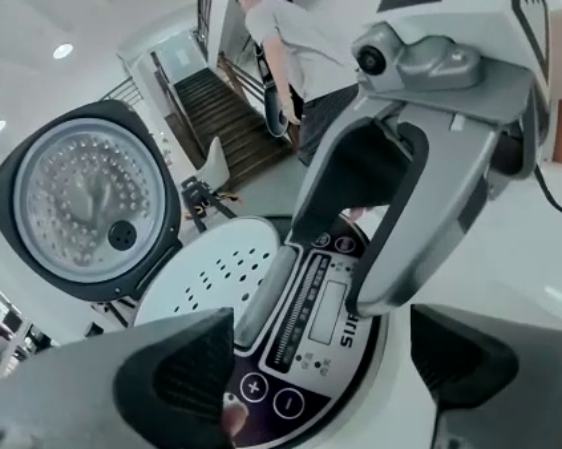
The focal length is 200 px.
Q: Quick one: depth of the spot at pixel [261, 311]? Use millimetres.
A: approximately 123 mm
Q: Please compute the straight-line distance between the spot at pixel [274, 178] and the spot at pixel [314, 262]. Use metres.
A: approximately 2.553 m
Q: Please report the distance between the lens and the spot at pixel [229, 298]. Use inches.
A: approximately 10.0 in
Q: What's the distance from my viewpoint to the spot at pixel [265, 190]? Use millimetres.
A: approximately 2442 mm
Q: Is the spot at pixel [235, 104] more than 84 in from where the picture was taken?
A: yes
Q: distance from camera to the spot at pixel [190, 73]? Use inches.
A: approximately 175.3 in
